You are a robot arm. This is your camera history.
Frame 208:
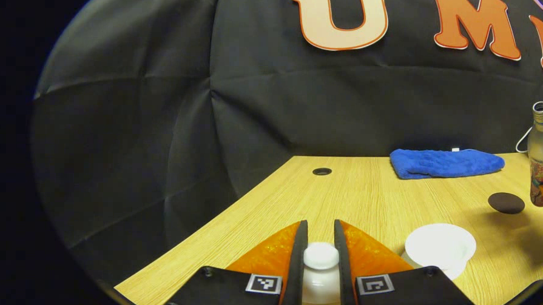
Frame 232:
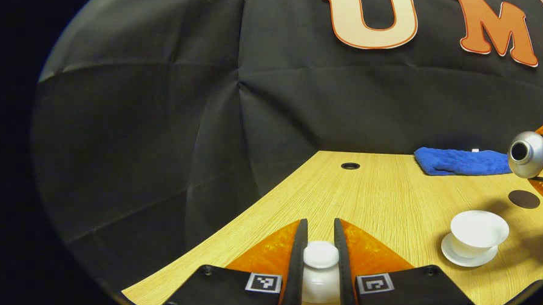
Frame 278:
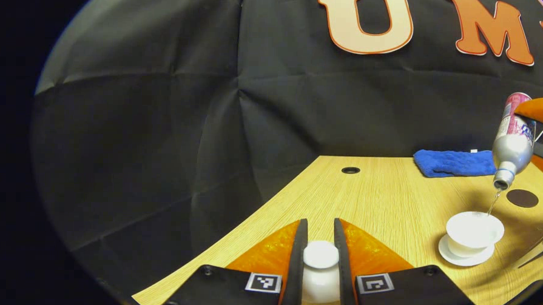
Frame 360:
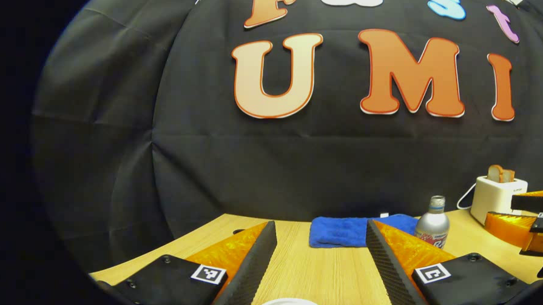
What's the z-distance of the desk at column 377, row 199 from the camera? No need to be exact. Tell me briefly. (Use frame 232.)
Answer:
Roughly 33 centimetres.
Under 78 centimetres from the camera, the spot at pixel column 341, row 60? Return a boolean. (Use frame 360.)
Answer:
true
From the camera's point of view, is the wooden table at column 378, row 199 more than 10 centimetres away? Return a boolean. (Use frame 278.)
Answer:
true
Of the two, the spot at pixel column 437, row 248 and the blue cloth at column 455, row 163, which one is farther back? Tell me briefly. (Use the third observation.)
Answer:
The blue cloth at column 455, row 163 is further.
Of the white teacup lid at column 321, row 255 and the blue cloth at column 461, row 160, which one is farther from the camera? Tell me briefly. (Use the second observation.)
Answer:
The blue cloth is further.
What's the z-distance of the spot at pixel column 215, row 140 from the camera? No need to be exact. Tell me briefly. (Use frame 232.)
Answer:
Somewhere near 60 centimetres.
